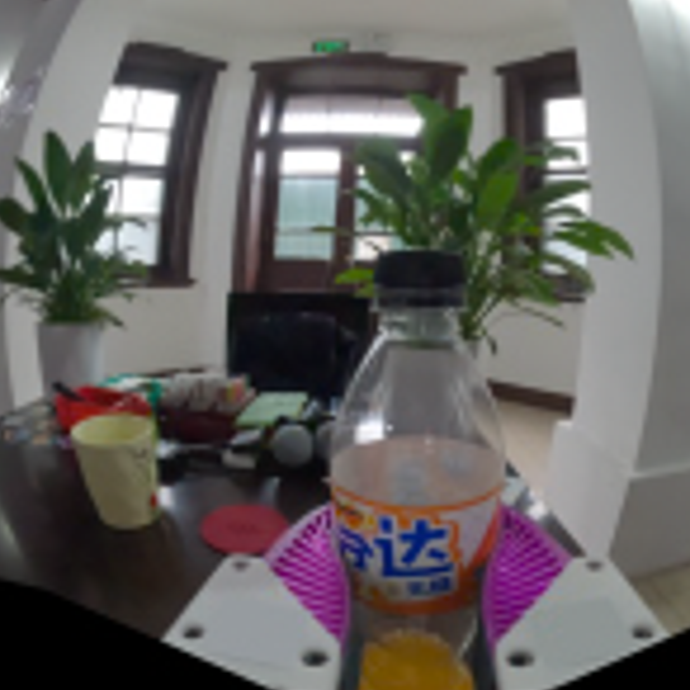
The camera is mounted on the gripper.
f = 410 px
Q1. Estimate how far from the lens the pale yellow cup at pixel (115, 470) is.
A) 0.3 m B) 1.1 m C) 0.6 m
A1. A

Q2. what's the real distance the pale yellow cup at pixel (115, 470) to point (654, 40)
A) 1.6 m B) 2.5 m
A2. A

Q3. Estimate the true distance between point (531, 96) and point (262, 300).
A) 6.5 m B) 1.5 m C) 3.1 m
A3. C

